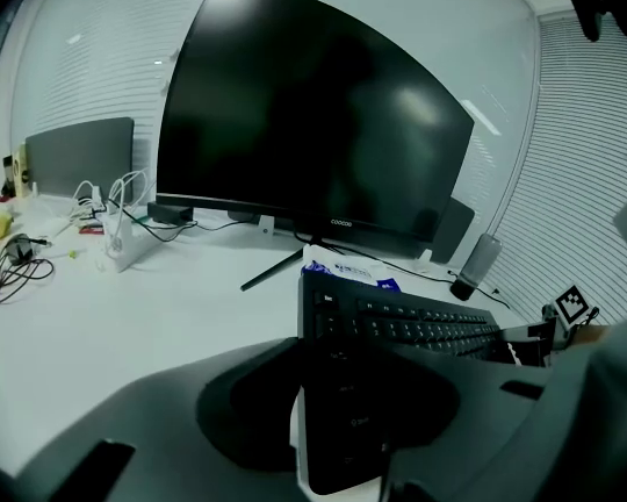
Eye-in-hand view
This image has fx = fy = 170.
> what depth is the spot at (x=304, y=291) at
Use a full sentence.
Relative to the camera, the spot at (x=304, y=291) sits at a depth of 11.1 cm.
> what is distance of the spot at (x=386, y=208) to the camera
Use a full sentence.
The spot at (x=386, y=208) has a depth from the camera of 33.7 cm.
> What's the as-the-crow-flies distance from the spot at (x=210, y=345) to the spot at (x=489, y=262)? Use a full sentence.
The 3D distance between the spot at (x=210, y=345) and the spot at (x=489, y=262) comes to 63.6 cm.
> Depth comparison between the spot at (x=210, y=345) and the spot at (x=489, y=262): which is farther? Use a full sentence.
Of the pair the spot at (x=210, y=345) and the spot at (x=489, y=262), the one farther out is the spot at (x=489, y=262).
